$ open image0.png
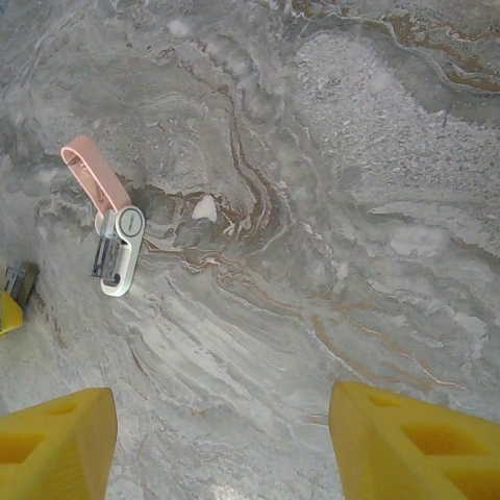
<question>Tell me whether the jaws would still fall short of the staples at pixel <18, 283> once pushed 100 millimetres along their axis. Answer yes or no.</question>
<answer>yes</answer>
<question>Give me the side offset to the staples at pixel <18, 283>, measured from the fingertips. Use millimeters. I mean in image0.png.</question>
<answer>left: 187 millimetres</answer>
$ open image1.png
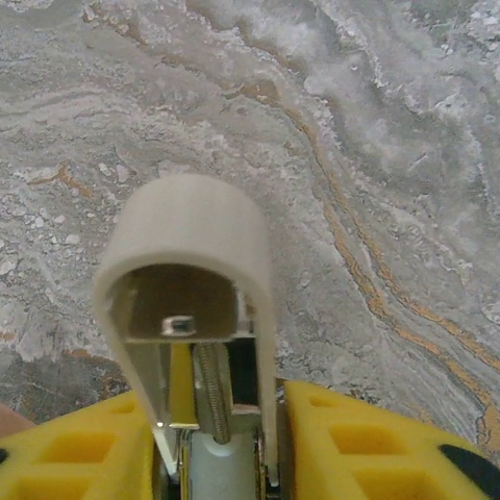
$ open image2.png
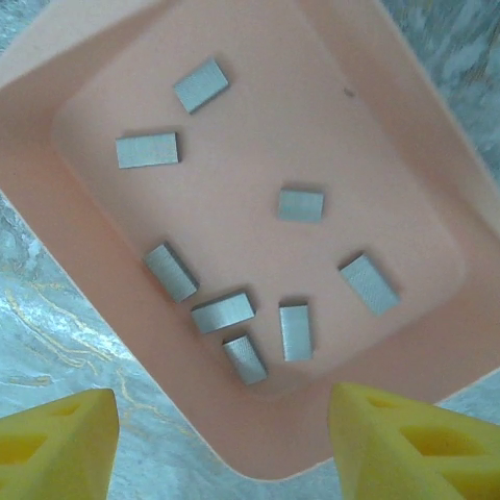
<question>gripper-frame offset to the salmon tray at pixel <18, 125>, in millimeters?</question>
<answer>left: 77 millimetres / up: 49 millimetres / forward: 93 millimetres</answer>
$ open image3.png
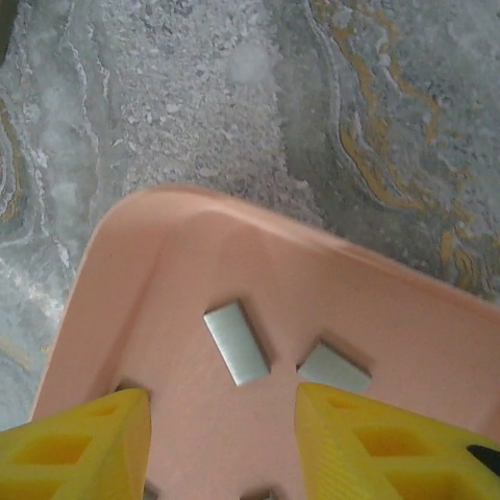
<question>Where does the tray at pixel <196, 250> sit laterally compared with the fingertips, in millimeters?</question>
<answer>left: 8 millimetres</answer>
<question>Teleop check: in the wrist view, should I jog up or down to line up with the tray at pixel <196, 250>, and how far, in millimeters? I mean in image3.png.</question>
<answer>up: 15 millimetres</answer>
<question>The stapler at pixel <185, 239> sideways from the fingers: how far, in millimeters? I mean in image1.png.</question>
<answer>left: 5 millimetres</answer>
